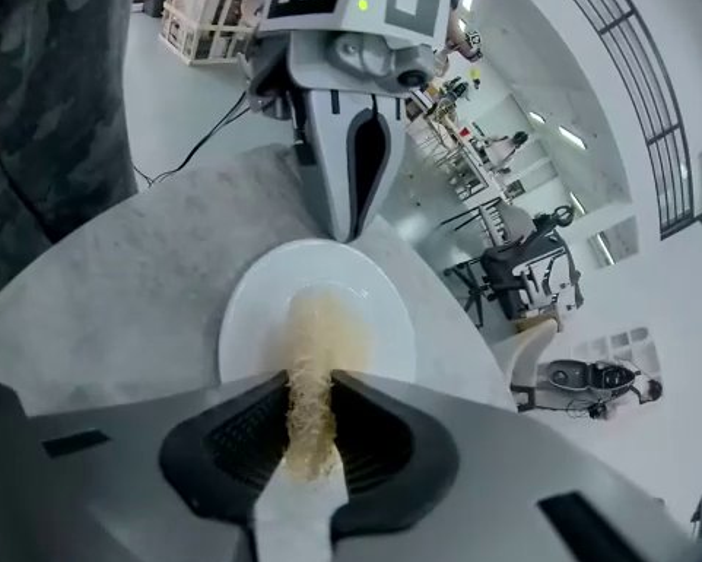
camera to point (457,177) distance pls 116.1 inches
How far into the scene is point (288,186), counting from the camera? 6.5 inches
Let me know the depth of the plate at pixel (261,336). 4.5 inches
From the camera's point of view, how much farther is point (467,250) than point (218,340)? 93.7 inches
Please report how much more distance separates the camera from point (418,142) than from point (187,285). 101.8 inches
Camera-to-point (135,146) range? 23.8 inches
